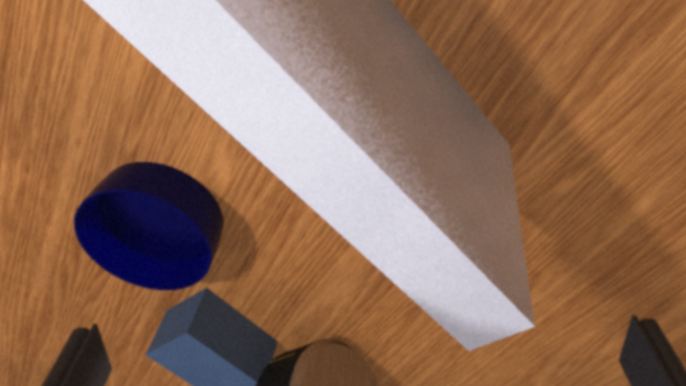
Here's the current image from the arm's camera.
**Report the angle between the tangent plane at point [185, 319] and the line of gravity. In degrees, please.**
1

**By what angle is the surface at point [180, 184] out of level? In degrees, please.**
85

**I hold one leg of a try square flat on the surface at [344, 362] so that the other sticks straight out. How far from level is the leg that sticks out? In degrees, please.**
0

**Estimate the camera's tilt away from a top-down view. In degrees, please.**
41

